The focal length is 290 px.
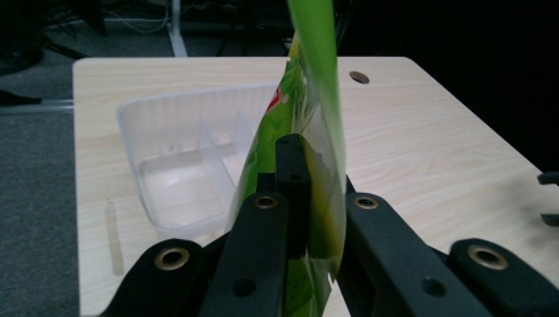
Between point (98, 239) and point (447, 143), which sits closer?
point (98, 239)

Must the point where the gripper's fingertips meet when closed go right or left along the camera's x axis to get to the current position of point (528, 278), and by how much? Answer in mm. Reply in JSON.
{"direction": "right", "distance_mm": 37}

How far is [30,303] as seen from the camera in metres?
0.727

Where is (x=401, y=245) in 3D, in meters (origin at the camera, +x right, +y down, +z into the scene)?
(0.026, 0.018, 0.061)

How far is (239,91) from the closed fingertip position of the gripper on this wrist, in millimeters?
273

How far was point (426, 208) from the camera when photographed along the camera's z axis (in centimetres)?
43.9

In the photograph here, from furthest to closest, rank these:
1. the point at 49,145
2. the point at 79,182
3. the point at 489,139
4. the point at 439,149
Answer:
the point at 49,145, the point at 489,139, the point at 439,149, the point at 79,182

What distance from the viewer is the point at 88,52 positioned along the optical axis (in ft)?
4.623

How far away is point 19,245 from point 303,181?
106.2 cm

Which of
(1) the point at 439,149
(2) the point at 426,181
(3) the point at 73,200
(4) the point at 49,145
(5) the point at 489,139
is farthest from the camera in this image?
(4) the point at 49,145

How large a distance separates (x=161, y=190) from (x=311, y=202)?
301mm

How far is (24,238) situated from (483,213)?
113.4 centimetres

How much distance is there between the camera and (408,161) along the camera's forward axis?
500mm

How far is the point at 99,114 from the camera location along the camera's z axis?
39.6cm

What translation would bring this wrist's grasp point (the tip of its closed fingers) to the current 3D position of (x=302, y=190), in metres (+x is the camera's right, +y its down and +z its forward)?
(-0.003, 0.007, -0.027)

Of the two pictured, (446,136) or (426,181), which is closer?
(426,181)

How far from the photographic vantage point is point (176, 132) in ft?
1.179

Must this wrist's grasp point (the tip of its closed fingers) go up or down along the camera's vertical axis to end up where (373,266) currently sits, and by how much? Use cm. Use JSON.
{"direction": "down", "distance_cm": 2.0}

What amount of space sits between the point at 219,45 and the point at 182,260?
1.804m

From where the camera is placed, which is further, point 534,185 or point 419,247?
point 534,185

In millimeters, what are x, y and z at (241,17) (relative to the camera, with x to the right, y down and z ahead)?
(-166, -620, 1257)

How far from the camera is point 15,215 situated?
85.0cm

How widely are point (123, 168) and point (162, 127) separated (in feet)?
0.237

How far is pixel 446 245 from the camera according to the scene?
0.402 m

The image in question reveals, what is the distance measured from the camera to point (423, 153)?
0.527m

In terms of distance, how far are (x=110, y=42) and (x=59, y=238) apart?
1.095m

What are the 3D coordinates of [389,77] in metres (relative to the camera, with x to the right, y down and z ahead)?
(0.267, -0.198, 0.694)
